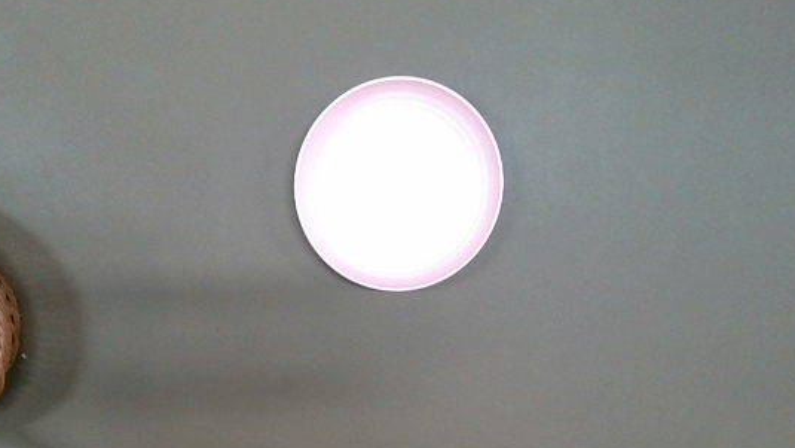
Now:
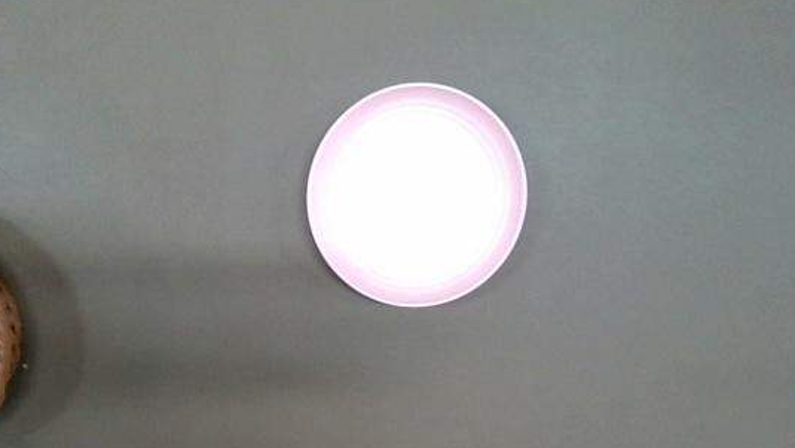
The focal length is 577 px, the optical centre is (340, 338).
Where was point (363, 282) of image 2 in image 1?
[348, 267]
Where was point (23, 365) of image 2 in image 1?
[21, 355]
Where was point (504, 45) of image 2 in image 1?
[479, 40]
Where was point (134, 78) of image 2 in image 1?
[128, 76]
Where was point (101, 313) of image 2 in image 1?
[98, 303]
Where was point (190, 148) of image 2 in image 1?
[182, 142]
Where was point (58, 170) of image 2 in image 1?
[55, 165]
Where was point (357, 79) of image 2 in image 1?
[340, 74]
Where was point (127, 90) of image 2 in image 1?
[121, 87]
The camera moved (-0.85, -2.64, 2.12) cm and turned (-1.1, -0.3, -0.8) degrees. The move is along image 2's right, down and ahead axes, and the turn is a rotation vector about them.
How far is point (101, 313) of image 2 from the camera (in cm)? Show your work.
Match in image 1: (98, 303)
Lens distortion: small
Corrected for the turn = (98, 303) rotated by (1.1, 0.3, 0.8) degrees = (102, 289)
Shift in y = 289 - 313 = -24 px
Pixels from centre = 289 - 338 = -49 px
Depth = (focal length * move down - pixels from centre * move ahead) / shift = (577 * (-2.64) - (-49) * 2.12) / (-24) = (-1523.28 - (-103.88)) / (-24) = -1419.4 / (-24) = 59.1 cm
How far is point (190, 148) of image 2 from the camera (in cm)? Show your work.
Match in image 1: (182, 142)
Lens distortion: small
Corrected for the turn = (182, 142) rotated by (1.1, 0.3, 0.8) degrees = (187, 128)
Shift in y = 128 - 148 = -20 px
Pixels from centre = 128 - 338 = -210 px
Depth = (focal length * move down - pixels from centre * move ahead) / shift = (577 * (-2.64) - (-210) * 2.12) / (-20) = (-1523.28 - (-445.2)) / (-20) = -1078.08 / (-20) = 53.9 cm
